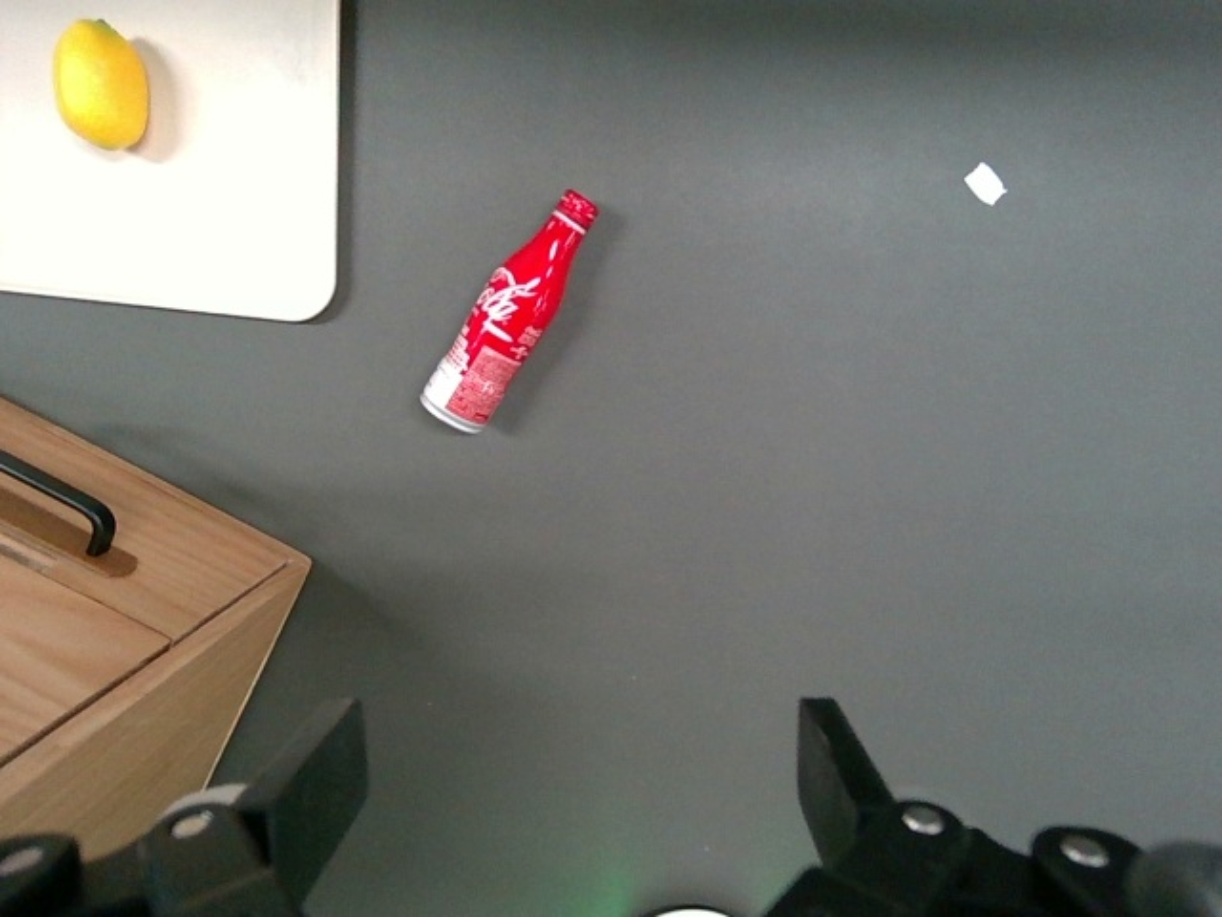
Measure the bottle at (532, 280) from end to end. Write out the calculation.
Physical size ~ 18.6 cm
Opposite edges: (444, 421), (585, 196)
Apparent size = sqrt((585 - 444)**2 + (421 - 196)**2) = 266 px
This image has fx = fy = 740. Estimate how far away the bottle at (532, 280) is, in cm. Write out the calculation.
Depth = focal length * physical size / apparent size = 740 * 18.6 / 266 = 51.7 cm
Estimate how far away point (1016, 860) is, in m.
0.10
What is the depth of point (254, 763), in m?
0.65
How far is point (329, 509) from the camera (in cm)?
60.0
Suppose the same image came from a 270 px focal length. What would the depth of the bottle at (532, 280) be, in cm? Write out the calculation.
Depth = focal length * physical size / apparent size = 270 * 18.6 / 266 = 18.9 cm
